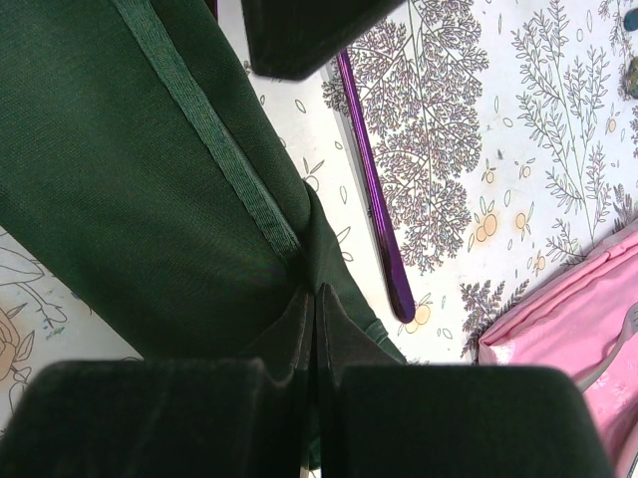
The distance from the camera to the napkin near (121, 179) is 5 inches.
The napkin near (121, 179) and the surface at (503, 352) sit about 7 inches from each other.
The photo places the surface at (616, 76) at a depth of 9 inches.
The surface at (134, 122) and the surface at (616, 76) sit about 11 inches from each other.
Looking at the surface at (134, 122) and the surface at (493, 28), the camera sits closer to the surface at (134, 122).
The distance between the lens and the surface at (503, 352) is 8 inches.
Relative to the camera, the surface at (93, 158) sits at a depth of 4 inches.
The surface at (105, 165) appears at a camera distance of 5 inches.
